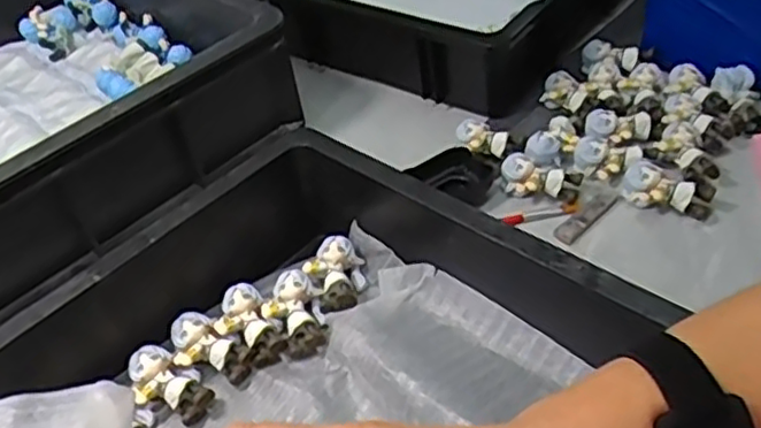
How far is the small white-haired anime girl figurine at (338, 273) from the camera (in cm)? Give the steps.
Edge pixels: (323, 239), (355, 304)
Real size ≈ 5.2 cm
Apparent size = √((355 − 323)² + (304 − 239)²) = 72 px
Focal length ≈ 730 px
Distance = focal length × real size ÷ apparent size = 730 × 5.2 ÷ 72 = 52.7 cm
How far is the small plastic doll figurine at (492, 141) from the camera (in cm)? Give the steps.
Edge pixels: (458, 124), (517, 149)
Real size ≈ 5.3 cm
Apparent size = √((517 − 458)² + (149 − 124)²) = 64 px
Distance = focal length × real size ÷ apparent size = 730 × 5.3 ÷ 64 = 60.5 cm
